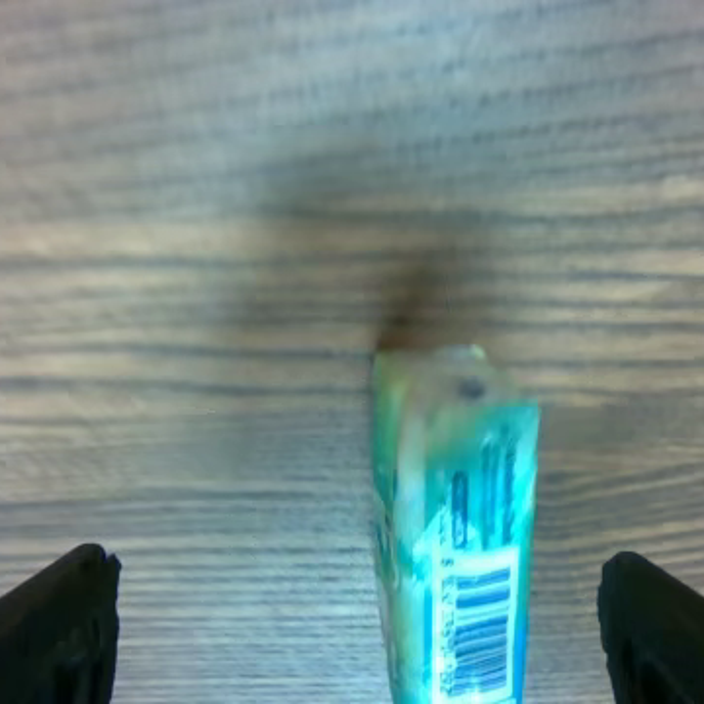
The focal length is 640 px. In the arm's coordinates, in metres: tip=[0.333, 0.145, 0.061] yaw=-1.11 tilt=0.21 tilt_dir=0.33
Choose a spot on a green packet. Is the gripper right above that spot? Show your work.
Green packet: pixel (452, 417)
Spot straight below the gripper: (368, 426)
Error right in the image ≈ 0.013 m
Error up in the image ≈ 0.020 m
Image right, in the arm's axes = (cos(yaw), sin(yaw)) = (cos(-1.11), sin(-1.11)) = (0.445, -0.896)
Image up, in the arm's axes = (-sin(yaw), cos(yaw)) = (0.896, 0.445)
Move = error right · image right + error up · image up = 0.013 · (0.445, -0.896) + 0.020 · (0.896, 0.445) = (0.024, -0.003) m
New position = tip + move = (0.333, 0.145) + (0.024, -0.003) = (0.357, 0.142) m
Length of the move = √(0.024² + (-0.003)²) = 0.024 m
Lined up (within 0.02 m)? 0.024 ≥ 0.02, so no
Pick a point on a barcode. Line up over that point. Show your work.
Barcode: pixel (480, 583)
Spot straight below the gripper: (368, 426)
Error right in the image ≈ 0.019 m
Error up in the image ≈ -0.008 m
Image right, in the arm's axes = (cos(yaw), sin(yaw)) = (cos(-1.11), sin(-1.11)) = (0.445, -0.896)
Image up, in the arm's axes = (-sin(yaw), cos(yaw)) = (0.896, 0.445)
Move = error right · image right + error up · image up = 0.019 · (0.445, -0.896) + (-0.008) · (0.896, 0.445) = (0.001, -0.021) m
New position = tip + move = (0.333, 0.145) + (0.001, -0.021) = (0.334, 0.124) m
Length of the move = √(0.001² + (-0.021)²) = 0.021 m
Lined up before the move (within 0.02 m)? 0.021 ≥ 0.02, so no
